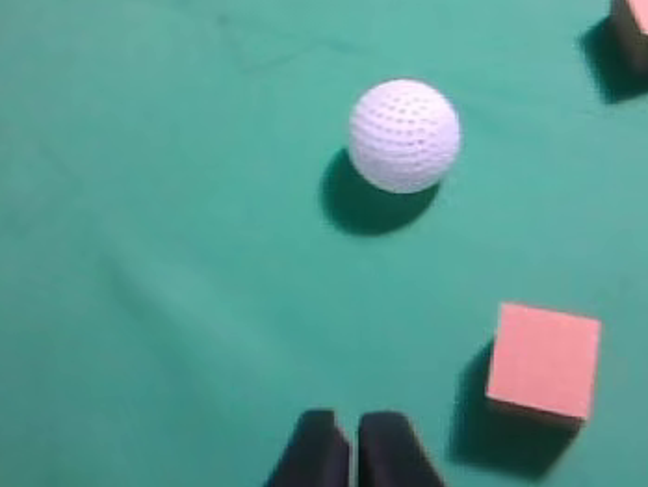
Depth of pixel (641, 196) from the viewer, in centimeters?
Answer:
32.7
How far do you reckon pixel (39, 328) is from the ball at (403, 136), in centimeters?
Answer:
15.8
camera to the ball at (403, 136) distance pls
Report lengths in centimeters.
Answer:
30.7
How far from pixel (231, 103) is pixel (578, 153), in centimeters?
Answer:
13.9
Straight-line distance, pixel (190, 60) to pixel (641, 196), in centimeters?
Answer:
18.9
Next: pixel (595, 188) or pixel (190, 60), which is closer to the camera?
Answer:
pixel (595, 188)
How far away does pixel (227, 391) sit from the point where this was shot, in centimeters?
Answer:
33.1
